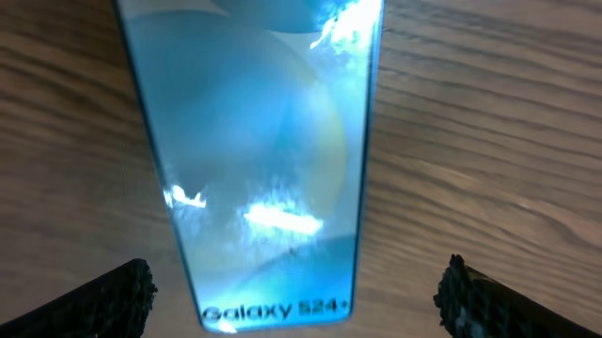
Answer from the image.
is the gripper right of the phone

yes

